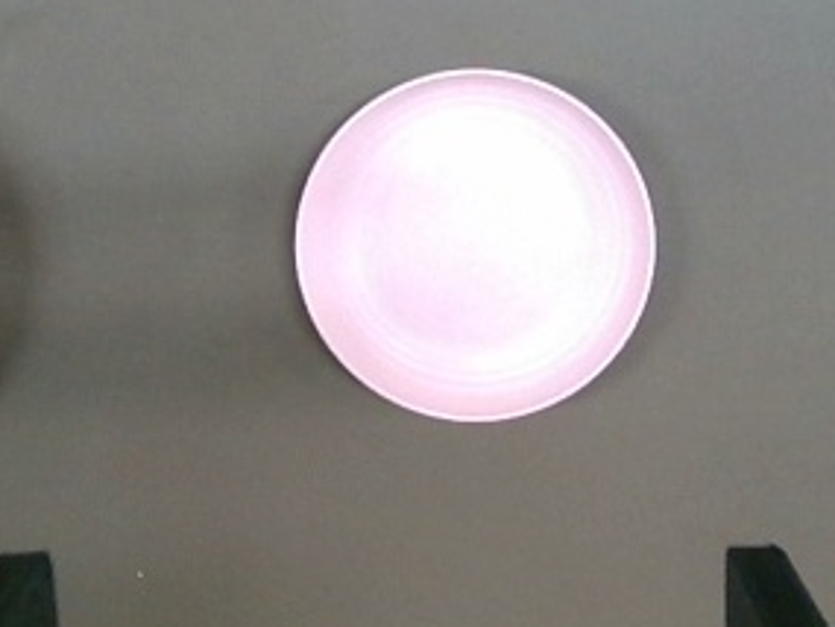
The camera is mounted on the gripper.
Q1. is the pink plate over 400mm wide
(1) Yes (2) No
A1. 2

